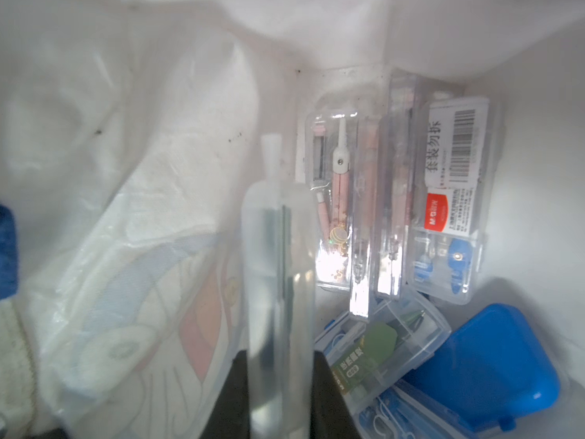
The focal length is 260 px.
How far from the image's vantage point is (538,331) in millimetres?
168

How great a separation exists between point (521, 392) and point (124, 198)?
0.724 feet

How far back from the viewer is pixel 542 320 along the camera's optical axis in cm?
16.6

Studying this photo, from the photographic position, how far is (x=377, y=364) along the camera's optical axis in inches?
8.17

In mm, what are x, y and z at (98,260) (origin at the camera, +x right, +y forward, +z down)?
(-73, 95, 14)

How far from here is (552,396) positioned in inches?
5.71

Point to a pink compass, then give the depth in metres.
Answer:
(335, 200), 0.213 metres

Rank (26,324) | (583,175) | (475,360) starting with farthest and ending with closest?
(475,360)
(583,175)
(26,324)

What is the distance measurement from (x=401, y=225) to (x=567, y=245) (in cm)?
8.4

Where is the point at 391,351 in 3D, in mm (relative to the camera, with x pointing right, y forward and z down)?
(74, 204, 93)

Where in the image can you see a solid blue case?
(486,367)

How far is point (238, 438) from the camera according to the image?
0.204ft

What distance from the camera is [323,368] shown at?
84 mm

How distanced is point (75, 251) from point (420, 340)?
211 millimetres

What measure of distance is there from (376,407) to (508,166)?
18.3 cm

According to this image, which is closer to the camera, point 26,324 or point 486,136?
point 26,324

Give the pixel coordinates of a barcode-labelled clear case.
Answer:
[449, 171]

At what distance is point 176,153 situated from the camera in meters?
0.095

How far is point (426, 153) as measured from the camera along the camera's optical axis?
0.580 ft

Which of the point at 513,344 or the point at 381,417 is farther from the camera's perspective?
the point at 381,417

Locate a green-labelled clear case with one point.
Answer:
(376, 351)
